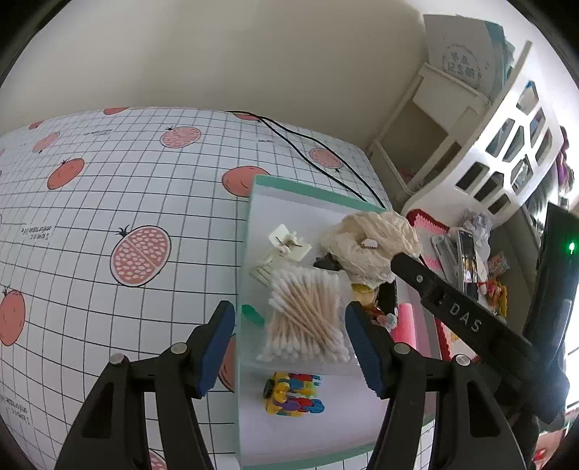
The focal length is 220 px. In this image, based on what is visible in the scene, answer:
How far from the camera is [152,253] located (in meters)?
0.19

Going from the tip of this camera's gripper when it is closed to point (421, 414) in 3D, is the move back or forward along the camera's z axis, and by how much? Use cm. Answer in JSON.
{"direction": "back", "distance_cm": 8.9}

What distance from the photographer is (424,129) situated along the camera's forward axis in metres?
0.47

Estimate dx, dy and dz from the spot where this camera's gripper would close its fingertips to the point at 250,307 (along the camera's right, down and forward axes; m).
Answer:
(-0.030, 0.012, 0.043)

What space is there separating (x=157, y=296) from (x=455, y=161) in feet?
1.38

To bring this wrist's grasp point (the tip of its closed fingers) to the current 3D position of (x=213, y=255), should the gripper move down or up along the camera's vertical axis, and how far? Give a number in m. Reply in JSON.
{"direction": "up", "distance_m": 0.028}

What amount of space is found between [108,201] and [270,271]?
0.21 meters

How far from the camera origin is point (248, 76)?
1.211 feet

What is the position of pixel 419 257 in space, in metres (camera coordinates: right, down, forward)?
(0.219, 0.014, 0.325)

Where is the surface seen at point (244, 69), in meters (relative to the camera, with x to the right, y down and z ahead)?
(-0.095, -0.384, 0.353)

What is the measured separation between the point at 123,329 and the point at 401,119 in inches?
26.47

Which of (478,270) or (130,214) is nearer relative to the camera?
(130,214)

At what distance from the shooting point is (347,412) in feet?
0.54

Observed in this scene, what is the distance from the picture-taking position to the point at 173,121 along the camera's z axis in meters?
0.31

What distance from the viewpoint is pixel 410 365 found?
0.06 m

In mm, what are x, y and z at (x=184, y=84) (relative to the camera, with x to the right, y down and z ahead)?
(-231, -365, 353)

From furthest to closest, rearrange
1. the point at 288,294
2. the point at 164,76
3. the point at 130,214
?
the point at 164,76 > the point at 130,214 > the point at 288,294

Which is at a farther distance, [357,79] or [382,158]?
[382,158]

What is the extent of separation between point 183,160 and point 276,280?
8.80 inches

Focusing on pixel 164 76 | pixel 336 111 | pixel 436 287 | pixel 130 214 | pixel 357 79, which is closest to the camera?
pixel 436 287

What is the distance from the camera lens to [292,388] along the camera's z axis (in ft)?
0.45

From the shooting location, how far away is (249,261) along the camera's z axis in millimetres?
217

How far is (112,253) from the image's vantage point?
170 mm

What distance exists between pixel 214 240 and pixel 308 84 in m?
0.42

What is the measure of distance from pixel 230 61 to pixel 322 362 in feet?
1.75

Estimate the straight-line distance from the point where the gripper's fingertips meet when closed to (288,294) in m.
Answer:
0.02

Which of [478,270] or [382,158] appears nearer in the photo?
[478,270]
